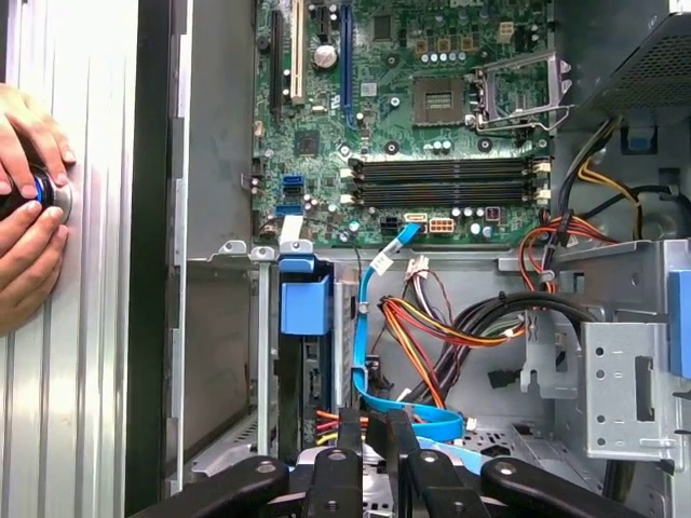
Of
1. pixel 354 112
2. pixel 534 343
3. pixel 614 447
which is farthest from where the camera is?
pixel 354 112

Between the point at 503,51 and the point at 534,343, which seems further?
the point at 503,51

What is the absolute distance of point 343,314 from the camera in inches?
9.30

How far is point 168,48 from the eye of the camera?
0.217 meters

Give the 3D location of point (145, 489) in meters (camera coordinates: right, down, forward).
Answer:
(-0.099, 0.111, 0.209)

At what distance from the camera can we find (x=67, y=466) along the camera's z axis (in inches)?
16.00

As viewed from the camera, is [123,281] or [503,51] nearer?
[503,51]

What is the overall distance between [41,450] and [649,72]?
0.584 metres

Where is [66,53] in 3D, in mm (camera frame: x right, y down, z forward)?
(-282, -214, 427)

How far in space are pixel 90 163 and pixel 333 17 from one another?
10.75 inches

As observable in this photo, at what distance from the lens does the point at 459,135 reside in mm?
352

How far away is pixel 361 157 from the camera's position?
363mm

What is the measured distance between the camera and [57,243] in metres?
0.406

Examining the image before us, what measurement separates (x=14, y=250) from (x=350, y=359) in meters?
0.327

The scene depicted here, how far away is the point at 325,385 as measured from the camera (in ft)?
0.735

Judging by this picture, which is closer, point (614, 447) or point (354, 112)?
point (614, 447)

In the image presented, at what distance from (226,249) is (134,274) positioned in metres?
0.047

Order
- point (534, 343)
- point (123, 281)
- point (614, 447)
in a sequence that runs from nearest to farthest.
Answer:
point (614, 447) < point (534, 343) < point (123, 281)

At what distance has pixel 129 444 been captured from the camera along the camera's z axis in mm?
211

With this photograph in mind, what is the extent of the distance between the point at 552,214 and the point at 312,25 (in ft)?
0.851

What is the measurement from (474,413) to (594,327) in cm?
18.9

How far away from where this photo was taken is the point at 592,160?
34.0 centimetres

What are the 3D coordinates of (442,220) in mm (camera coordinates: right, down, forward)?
(77, -35, 340)
